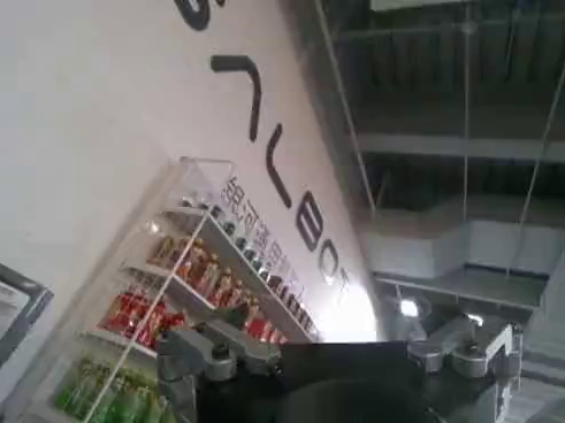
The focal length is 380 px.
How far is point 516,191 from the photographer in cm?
420.9

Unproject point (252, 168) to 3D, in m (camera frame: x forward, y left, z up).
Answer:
(2.730, 0.205, 0.303)

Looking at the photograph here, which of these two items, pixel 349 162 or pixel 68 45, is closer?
pixel 68 45

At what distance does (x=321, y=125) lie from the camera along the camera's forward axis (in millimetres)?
3582

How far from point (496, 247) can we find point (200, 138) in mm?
3974

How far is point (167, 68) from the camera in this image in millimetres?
1985

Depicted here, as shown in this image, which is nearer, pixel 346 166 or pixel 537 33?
pixel 537 33

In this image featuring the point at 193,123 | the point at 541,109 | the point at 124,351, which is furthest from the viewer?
the point at 541,109

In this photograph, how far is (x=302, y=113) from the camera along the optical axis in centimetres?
324.2

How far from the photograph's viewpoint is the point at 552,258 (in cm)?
415.0

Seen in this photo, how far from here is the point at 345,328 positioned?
5019 millimetres

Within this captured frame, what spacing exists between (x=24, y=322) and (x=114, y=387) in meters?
1.08

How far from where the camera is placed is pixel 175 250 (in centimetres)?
186.8

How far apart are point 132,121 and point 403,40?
2.77 metres

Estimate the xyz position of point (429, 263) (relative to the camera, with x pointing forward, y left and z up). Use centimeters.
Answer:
(470.6, -188.3, -66.8)

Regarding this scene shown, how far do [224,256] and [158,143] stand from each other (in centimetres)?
68.6

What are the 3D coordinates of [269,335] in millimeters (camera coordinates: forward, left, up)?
(2622, 83, -850)

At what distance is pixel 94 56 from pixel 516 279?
18.411ft

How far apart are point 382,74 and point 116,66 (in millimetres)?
2999

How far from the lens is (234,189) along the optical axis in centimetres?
257.5

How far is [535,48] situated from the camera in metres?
3.06

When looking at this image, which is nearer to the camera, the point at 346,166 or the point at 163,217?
the point at 163,217

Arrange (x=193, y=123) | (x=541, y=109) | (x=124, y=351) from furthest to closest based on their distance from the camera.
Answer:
1. (x=541, y=109)
2. (x=193, y=123)
3. (x=124, y=351)
